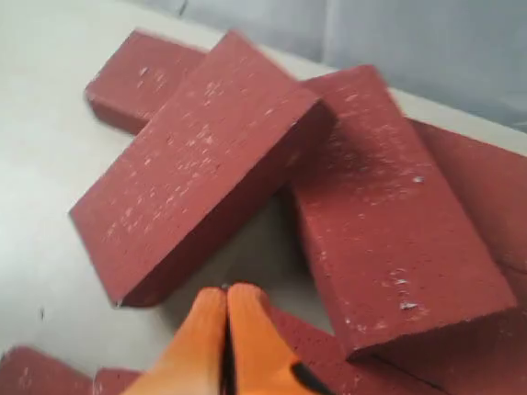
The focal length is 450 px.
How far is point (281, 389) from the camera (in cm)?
7.2
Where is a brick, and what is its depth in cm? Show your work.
Position in the image: (223, 144)
Edge pixels: (99, 275), (286, 75)
Span in the image = sqrt((286 - 99)^2 + (275 - 75)^2) = 274 px
Actual span: about 22.5 cm
Distance = focal length * actual span / span in the image = 450 * 22.5 / 274 = 37.0 cm
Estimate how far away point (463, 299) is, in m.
0.316
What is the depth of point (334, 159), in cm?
37.6
